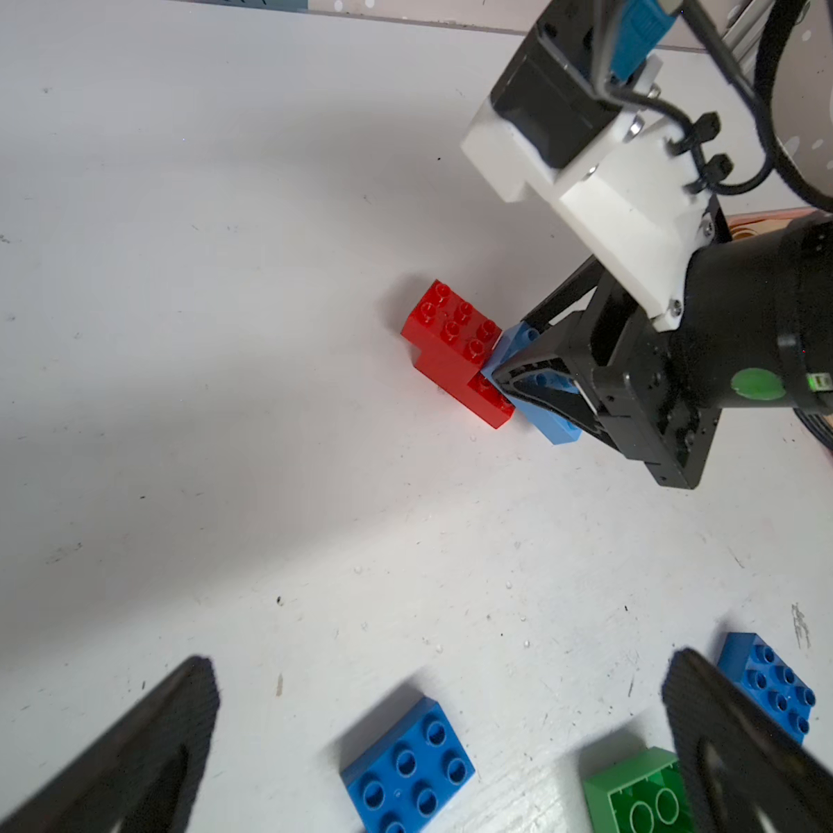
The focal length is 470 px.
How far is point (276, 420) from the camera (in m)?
0.250
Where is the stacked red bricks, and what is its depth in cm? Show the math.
Location: (454, 345)
Edge pixels: (441, 388), (494, 322)
Size in the image = sqrt((494 - 441)^2 + (388 - 322)^2) = 85 px
Actual size ≈ 4.8 cm
Depth = focal length * actual size / size in the image = 470 * 4.8 / 85 = 26.5 cm
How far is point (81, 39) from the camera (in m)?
0.293
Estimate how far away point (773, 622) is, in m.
0.309
